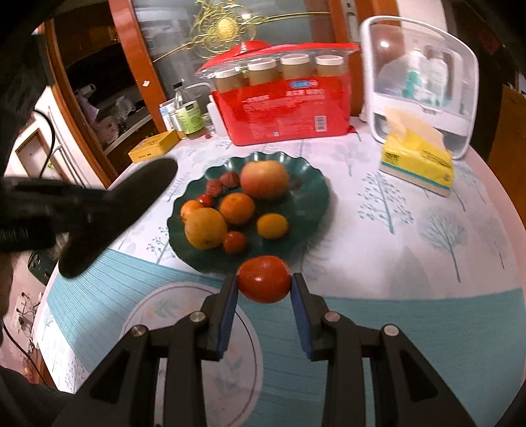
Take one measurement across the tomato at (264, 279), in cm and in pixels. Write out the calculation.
True size ≈ 2.9 cm
Endpoints: (261, 255), (267, 303)
Apparent size = √((267 − 261)² + (303 − 255)²) = 48 px
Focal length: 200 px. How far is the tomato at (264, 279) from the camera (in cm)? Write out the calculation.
Distance from the camera = focal length × true size ÷ apparent size = 200 × 2.9 ÷ 48 = 12.1 cm
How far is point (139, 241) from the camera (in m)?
0.312
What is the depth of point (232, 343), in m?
0.179
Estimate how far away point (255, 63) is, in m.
0.293
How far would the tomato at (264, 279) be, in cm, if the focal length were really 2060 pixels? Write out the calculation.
Distance from the camera = focal length × true size ÷ apparent size = 2060 × 2.9 ÷ 48 = 124.5 cm
